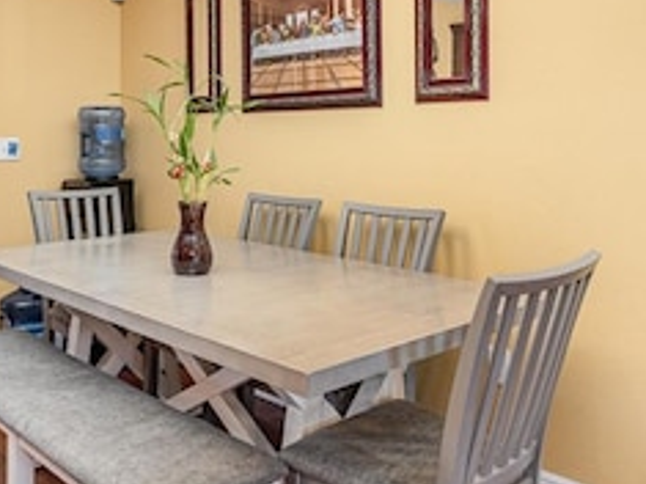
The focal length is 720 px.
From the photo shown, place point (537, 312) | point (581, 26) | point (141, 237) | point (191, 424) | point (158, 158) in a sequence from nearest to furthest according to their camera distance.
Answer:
point (537, 312)
point (191, 424)
point (581, 26)
point (141, 237)
point (158, 158)

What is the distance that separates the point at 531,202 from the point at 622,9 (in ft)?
2.17

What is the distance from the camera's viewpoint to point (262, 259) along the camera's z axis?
2.62 meters

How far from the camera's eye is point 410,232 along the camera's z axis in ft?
8.70

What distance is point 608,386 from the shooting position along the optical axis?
2366mm

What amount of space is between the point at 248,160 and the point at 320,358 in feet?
6.85

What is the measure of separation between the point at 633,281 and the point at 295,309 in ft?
3.46

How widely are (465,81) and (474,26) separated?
0.19 meters

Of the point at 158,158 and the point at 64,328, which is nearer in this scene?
the point at 64,328

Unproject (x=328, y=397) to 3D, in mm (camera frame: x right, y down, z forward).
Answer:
(6, 429, 2142)

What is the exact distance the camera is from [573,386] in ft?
8.05

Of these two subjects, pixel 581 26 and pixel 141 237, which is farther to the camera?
pixel 141 237

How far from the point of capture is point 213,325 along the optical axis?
1745 millimetres

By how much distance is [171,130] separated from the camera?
391 cm

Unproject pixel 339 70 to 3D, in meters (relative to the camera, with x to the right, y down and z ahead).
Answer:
(0.06, -0.74, 2.98)

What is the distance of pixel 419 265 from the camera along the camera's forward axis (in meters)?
2.54

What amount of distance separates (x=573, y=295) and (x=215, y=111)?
2234 mm

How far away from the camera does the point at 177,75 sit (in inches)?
150

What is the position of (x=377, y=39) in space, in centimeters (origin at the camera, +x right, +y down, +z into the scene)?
(21, -82, 282)

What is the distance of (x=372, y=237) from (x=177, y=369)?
949 millimetres

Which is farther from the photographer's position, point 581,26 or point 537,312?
point 581,26

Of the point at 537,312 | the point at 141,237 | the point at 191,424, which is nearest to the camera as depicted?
the point at 537,312

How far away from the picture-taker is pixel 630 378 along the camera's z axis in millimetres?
2313
